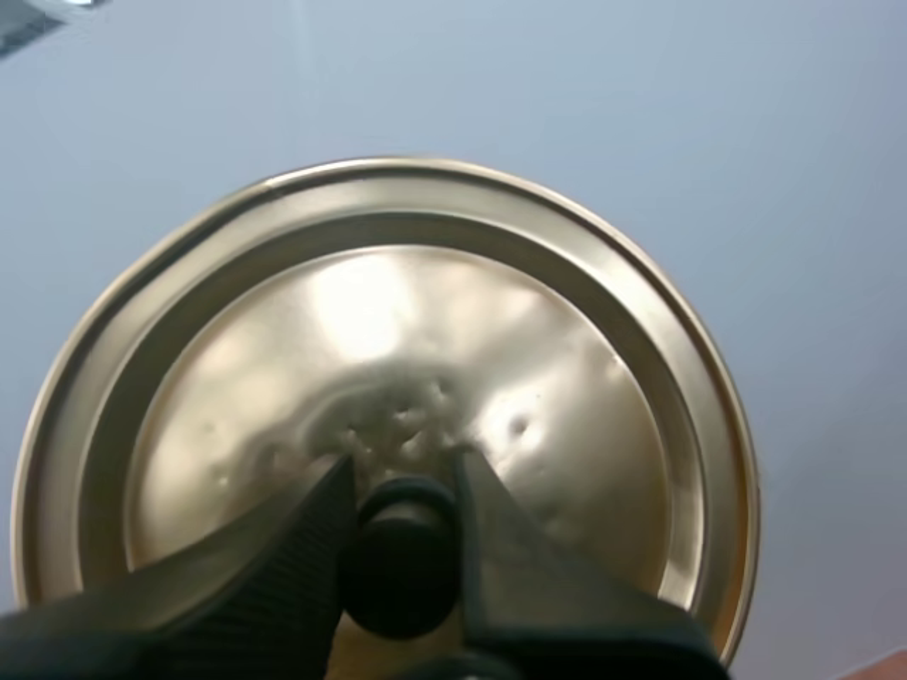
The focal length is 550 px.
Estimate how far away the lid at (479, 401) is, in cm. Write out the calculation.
Real size ~ 17.4 cm
Endpoints: (54, 367), (745, 423)
Size in pixels = sqrt((745 - 54)**2 + (423 - 367)**2) = 693 px
Depth = focal length * real size / size in pixels = 550 * 17.4 / 693 = 13.8 cm
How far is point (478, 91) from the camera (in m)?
0.409
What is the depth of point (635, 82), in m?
0.400
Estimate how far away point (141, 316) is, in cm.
13.6
